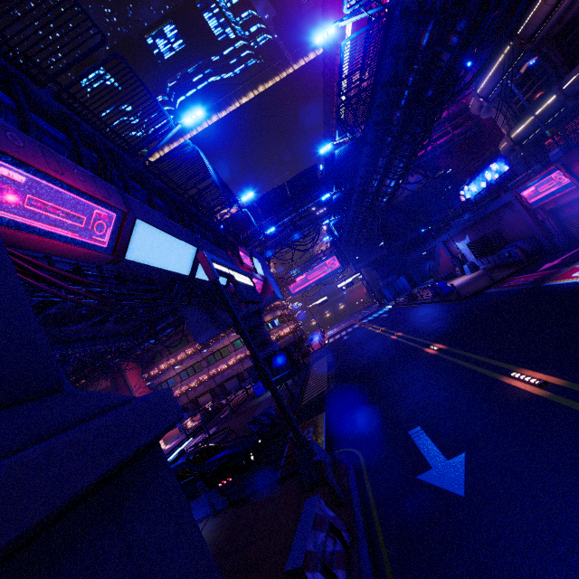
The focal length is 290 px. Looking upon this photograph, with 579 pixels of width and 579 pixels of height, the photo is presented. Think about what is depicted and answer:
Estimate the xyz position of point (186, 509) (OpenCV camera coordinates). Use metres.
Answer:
(-1.24, 2.66, 3.49)

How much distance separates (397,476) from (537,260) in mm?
19486

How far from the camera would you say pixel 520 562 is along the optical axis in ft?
12.1

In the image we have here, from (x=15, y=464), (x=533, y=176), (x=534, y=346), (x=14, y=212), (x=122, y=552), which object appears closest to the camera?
(x=15, y=464)

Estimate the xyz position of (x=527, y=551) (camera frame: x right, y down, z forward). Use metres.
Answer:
(3.09, 3.39, 3.75)

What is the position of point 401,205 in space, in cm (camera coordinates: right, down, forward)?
(1879, -1407, 4869)

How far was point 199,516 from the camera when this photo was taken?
397 inches

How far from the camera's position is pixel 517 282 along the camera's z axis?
54.3ft

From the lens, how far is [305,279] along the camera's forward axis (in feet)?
225

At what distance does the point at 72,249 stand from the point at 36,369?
17.7ft

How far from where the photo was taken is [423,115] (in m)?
15.7

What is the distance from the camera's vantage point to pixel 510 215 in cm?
2092

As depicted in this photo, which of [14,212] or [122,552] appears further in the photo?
[14,212]

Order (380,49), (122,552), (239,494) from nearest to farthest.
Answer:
(122,552) → (239,494) → (380,49)

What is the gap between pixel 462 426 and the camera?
22.6ft

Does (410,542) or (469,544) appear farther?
(410,542)

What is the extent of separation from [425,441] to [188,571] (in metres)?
6.03

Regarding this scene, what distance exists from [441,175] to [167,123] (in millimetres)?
50924

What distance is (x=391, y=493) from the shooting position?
19.9ft

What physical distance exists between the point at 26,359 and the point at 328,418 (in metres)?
11.3

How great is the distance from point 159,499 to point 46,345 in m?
2.24

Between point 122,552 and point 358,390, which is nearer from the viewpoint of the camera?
point 122,552

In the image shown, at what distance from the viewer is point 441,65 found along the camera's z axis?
13.1 metres
